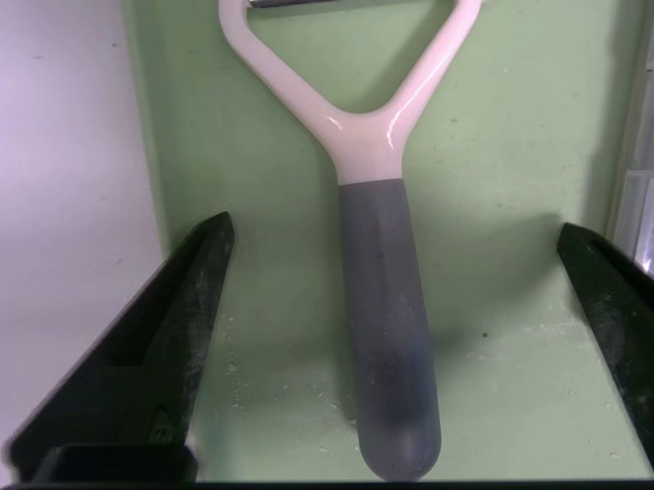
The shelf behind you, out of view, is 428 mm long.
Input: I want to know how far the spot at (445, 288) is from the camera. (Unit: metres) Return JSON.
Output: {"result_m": 0.130}
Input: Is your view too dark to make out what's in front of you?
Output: No, the scene is lit well enough to see clearly.
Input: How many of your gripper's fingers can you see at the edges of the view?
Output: I can see two of my gripper's fingers.
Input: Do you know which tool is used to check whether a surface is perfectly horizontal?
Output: A spirit level
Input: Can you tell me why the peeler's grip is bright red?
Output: It isn't red; it's dark grey.
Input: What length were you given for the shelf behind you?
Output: 428 mm
